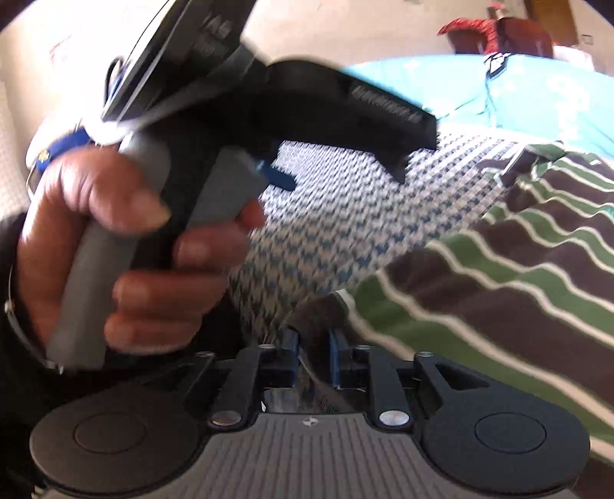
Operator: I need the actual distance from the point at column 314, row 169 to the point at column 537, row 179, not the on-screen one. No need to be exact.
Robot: Approx. 34cm.
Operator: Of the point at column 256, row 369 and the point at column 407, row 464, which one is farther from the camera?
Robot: The point at column 256, row 369.
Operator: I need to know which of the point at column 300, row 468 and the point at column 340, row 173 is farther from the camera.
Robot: The point at column 340, row 173.
